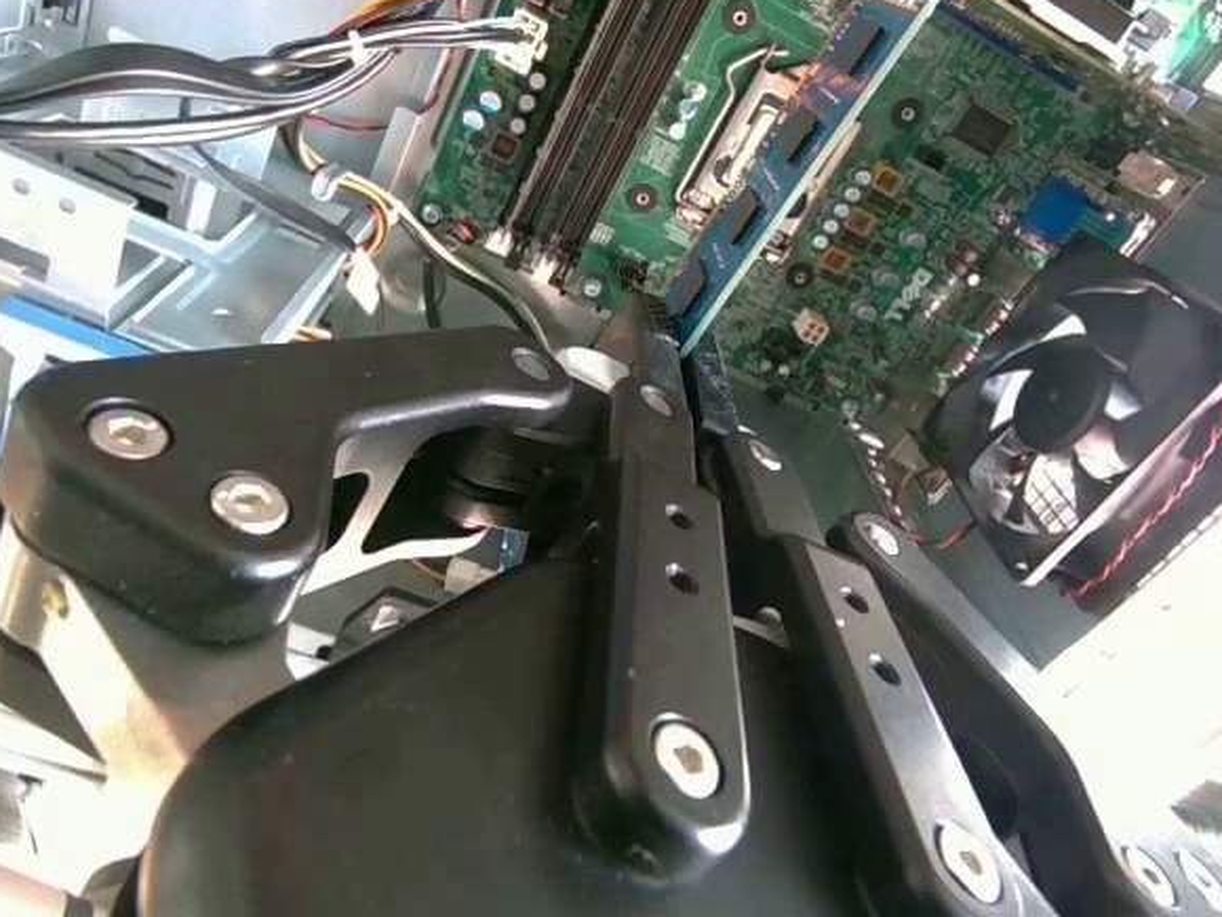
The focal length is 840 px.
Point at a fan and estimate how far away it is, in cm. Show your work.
Pixel: (1058, 433)
Endpoints: (988, 534), (1177, 291)
Size in pixels = sqrt((1177 - 988)^2 + (534 - 291)^2) = 308 px
Actual size: about 9.4 cm
Distance = focal length * actual size / size in pixels = 840 * 9.4 / 308 = 25.6 cm
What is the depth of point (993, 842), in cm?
7.0
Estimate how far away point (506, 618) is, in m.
0.081
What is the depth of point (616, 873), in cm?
6.2
